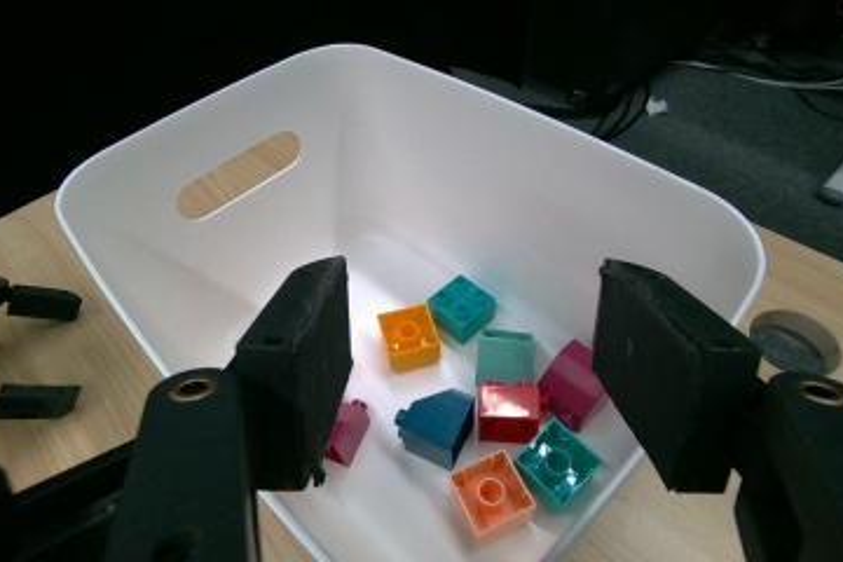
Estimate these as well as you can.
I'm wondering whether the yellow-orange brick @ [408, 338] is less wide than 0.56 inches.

No

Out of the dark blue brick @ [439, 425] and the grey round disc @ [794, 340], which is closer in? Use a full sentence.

Comparing the dark blue brick @ [439, 425] with the grey round disc @ [794, 340], the nearer to the camera is the dark blue brick.

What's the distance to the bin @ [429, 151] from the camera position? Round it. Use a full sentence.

The distance between the lens and the bin @ [429, 151] is 12 inches.

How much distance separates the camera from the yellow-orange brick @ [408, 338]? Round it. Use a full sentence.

Along the camera's viewing axis, the yellow-orange brick @ [408, 338] is 12 inches out.

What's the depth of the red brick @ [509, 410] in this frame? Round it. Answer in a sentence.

The camera's distance to the red brick @ [509, 410] comes out to 10 inches.

